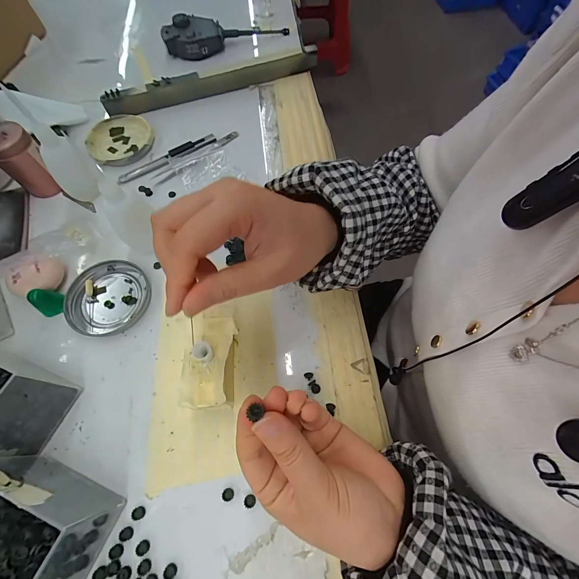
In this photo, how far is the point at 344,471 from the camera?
0.544 feet

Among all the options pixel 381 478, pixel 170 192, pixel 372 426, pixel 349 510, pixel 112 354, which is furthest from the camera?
pixel 170 192

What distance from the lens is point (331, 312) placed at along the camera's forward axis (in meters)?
0.286

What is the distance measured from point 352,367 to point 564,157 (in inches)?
7.93

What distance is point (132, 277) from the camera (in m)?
0.308

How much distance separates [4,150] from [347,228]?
14.03 inches

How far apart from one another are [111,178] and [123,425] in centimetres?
28.2

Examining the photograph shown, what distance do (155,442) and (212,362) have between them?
0.280ft

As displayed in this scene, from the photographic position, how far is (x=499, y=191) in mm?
199

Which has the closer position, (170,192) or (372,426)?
(372,426)

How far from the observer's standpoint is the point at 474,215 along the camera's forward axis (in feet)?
0.705

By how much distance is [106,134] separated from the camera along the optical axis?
1.308 ft

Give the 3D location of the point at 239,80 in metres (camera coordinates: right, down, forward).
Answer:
(-0.068, -0.290, 0.424)

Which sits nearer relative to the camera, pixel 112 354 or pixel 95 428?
pixel 95 428

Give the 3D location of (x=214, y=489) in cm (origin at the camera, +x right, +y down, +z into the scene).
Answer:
(-5.9, 15.9, 22.6)

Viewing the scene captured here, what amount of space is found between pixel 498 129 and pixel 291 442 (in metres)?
0.252

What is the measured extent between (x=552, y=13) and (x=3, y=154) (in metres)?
2.529

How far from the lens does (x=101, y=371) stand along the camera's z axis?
0.878 feet

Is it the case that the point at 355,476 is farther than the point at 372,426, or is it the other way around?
the point at 372,426

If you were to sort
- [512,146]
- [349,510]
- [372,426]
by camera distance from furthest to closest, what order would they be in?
1. [372,426]
2. [512,146]
3. [349,510]

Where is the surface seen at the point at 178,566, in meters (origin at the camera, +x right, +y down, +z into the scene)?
(-0.081, 0.203, 0.206)

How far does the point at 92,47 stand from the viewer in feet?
2.077

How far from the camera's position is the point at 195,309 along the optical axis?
0.558ft
